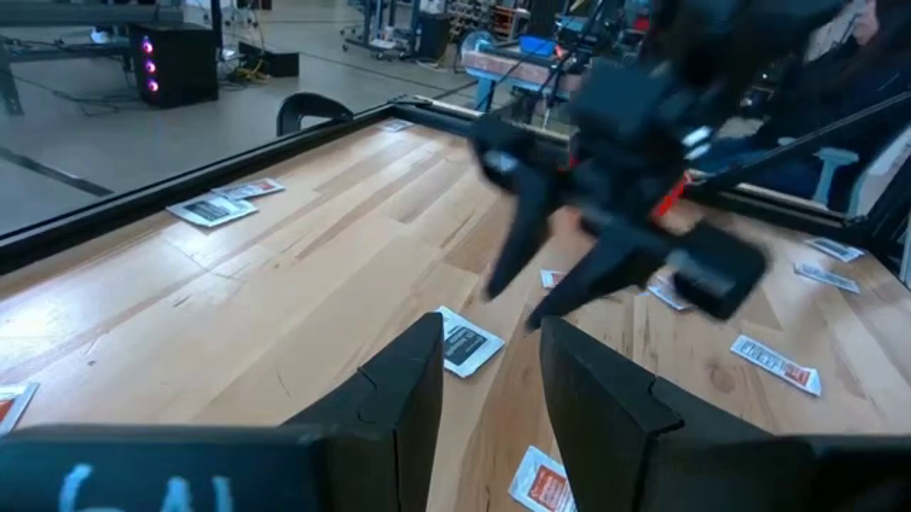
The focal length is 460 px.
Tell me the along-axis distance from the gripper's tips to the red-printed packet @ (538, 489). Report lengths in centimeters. 8.7 cm
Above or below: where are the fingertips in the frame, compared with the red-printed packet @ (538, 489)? Above
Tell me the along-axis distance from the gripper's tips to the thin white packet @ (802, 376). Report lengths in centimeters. 21.2 cm
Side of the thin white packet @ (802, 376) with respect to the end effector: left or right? Right
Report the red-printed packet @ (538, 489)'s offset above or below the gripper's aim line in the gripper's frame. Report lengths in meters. Down 0.138 m
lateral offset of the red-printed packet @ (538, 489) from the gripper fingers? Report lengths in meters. Right 0.031 m
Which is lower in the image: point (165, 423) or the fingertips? Point (165, 423)
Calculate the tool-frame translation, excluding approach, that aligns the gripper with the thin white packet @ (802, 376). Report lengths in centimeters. Right 25.9 cm and down 15.3 cm
